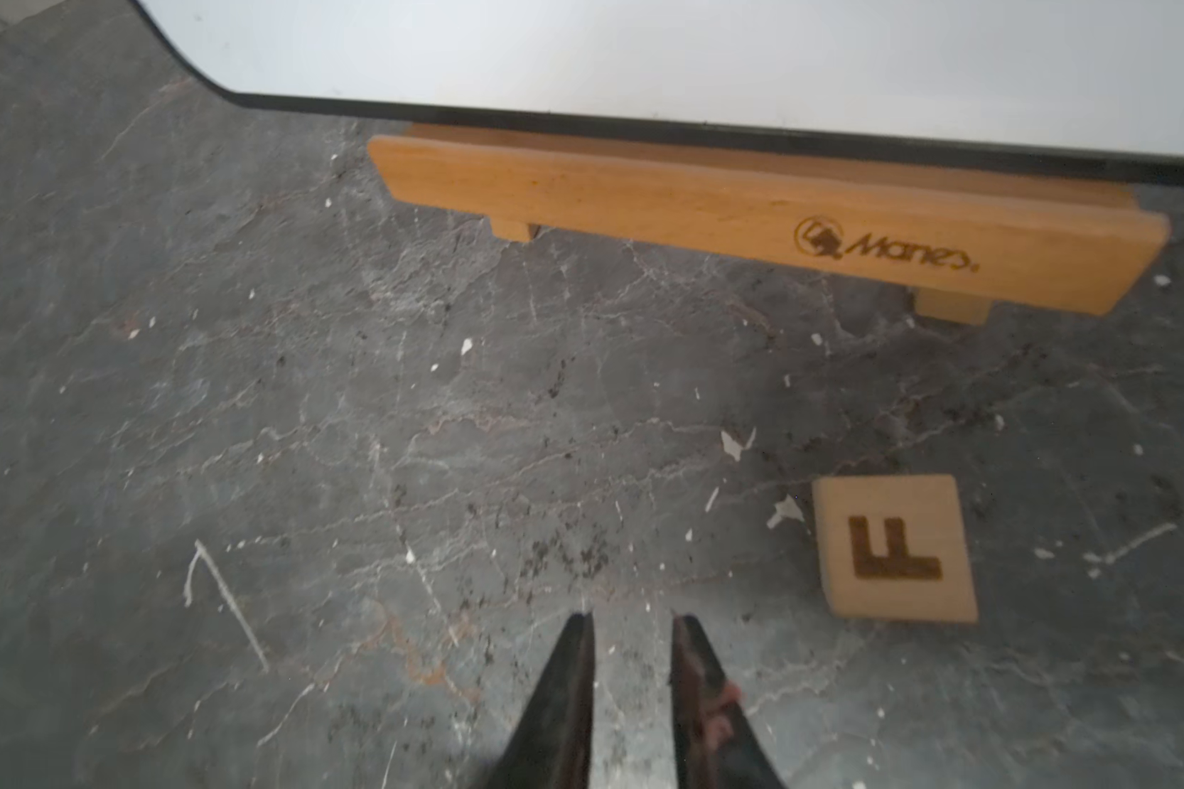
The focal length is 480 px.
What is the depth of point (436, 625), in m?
0.174
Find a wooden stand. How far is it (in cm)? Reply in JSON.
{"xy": [972, 236], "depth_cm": 9.5}
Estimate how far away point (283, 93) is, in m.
0.172
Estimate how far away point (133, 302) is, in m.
0.266
